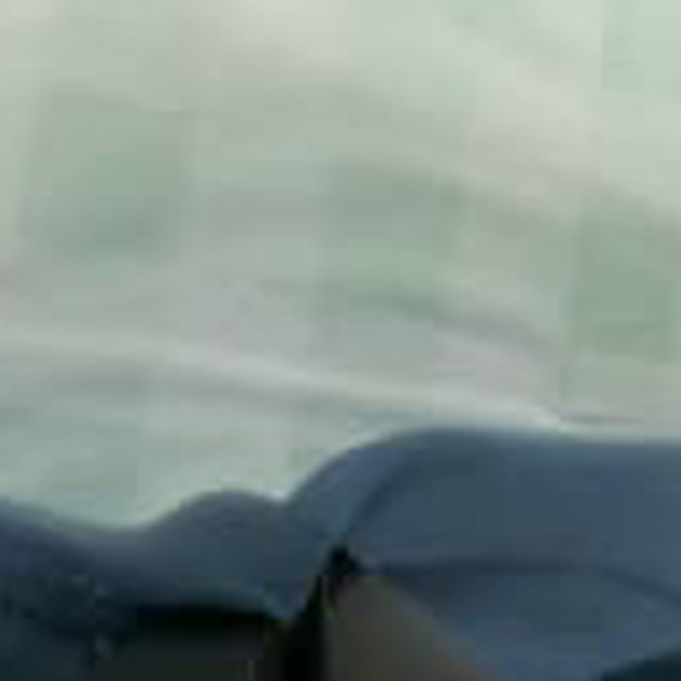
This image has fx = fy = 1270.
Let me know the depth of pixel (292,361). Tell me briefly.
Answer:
Pixel (292,361) has a depth from the camera of 316 millimetres.
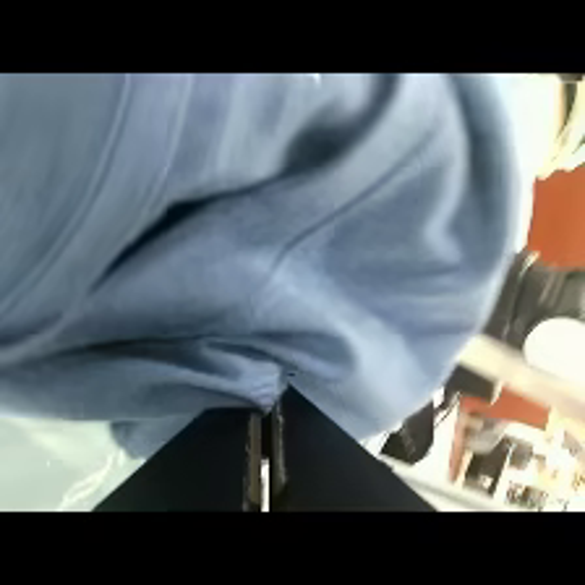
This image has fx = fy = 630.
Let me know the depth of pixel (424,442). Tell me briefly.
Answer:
Pixel (424,442) has a depth from the camera of 572 millimetres.
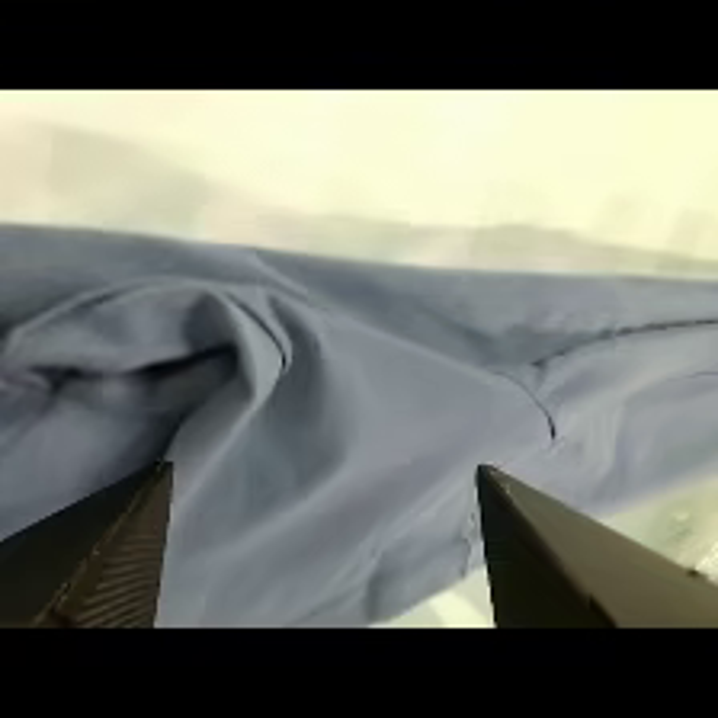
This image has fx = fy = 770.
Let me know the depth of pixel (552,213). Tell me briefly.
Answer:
Pixel (552,213) has a depth from the camera of 303 millimetres.
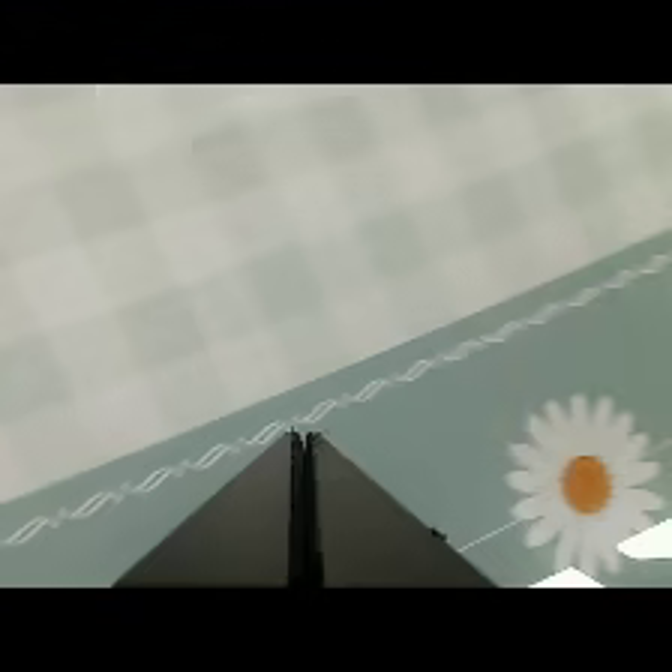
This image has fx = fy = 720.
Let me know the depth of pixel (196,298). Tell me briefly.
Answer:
Pixel (196,298) has a depth from the camera of 406 millimetres.
